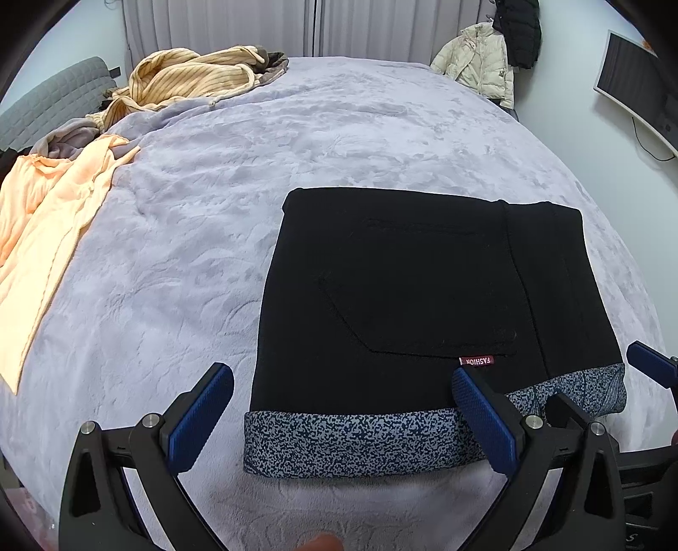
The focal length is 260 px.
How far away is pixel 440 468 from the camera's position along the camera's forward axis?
3.78 inches

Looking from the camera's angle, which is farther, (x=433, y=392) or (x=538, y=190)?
(x=538, y=190)

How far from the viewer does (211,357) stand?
162 millimetres

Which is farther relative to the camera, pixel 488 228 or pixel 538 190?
pixel 538 190

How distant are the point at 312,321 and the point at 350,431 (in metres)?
0.060

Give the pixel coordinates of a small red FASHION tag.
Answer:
[476,360]

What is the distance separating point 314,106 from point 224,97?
0.329 m

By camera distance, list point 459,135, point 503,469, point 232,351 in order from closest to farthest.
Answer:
point 503,469 → point 232,351 → point 459,135

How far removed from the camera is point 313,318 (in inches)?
5.41

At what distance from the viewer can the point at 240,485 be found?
11.6cm

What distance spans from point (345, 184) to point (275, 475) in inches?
10.73

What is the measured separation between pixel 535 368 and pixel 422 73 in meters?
1.216

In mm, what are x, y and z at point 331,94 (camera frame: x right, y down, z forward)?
(-23, -459, 490)

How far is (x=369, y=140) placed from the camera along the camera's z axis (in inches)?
13.51

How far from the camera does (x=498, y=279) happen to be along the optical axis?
0.150m

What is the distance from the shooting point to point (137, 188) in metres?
0.285

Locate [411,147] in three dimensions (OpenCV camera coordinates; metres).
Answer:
(0.105, -0.211, 0.339)

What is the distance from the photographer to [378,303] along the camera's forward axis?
14.1 cm
